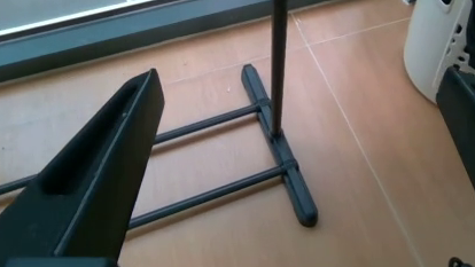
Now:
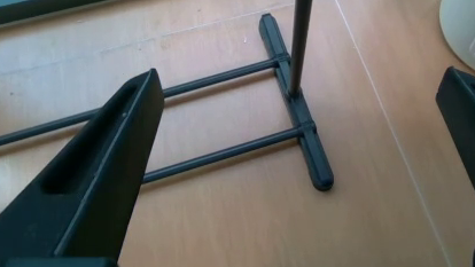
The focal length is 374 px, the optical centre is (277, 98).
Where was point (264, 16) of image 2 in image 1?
[245, 67]
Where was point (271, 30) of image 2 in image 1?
[252, 79]
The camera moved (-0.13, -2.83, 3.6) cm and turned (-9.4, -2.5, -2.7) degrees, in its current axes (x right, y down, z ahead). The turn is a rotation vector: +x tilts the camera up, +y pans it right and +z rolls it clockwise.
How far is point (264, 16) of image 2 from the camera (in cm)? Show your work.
In image 1: (245, 67)
Lens distortion: small
Corrected for the turn = (245, 67) rotated by (9.4, 2.5, 2.7) degrees = (264, 3)
Disparity in y = 3 − 16 = -13 px
Pixels from centre = 3 − 98 = -95 px
Depth = (focal length × move down − pixels from centre × move ahead) ÷ disparity = (374 × (-2.83) − (-95) × 3.6) ÷ (-13) = (-1058.42 − (-342)) ÷ (-13) = -716.42 ÷ (-13) = 55.1 cm
